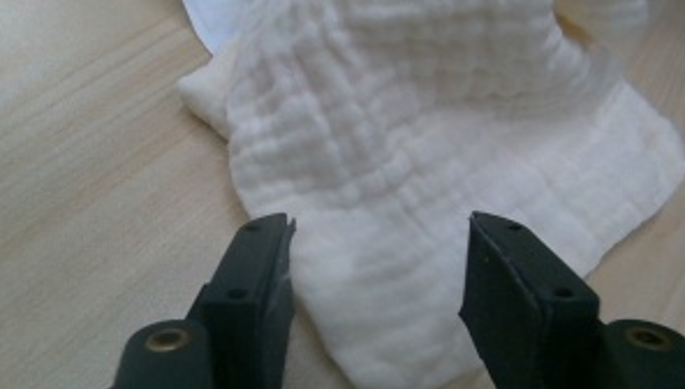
Depth-wise, which is further back, the surface at column 468, row 191 or the surface at column 669, row 343?
the surface at column 468, row 191
Depth-wise, which is further back, the surface at column 665, row 31 or the surface at column 457, row 91?
the surface at column 665, row 31
What's the depth to the surface at column 204, row 228?
approx. 123 mm
How far from the camera would you say the surface at column 547, row 228 is?
approx. 133 mm
